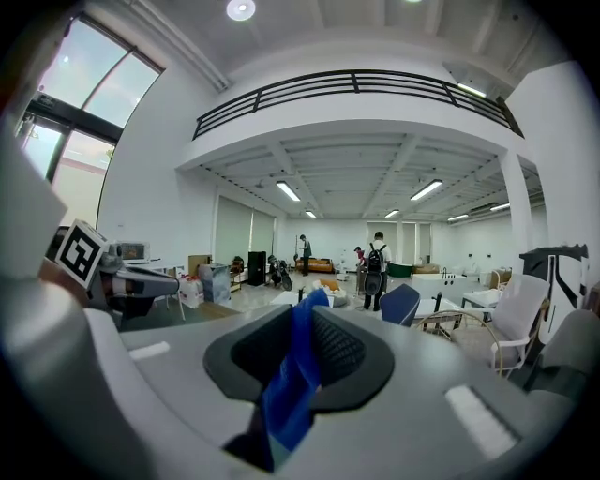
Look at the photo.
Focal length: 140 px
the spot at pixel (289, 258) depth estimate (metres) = 5.89
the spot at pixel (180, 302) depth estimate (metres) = 1.42
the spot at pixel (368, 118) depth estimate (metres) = 1.12
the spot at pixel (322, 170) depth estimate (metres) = 2.73
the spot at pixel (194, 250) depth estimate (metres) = 2.68
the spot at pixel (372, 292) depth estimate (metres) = 2.50
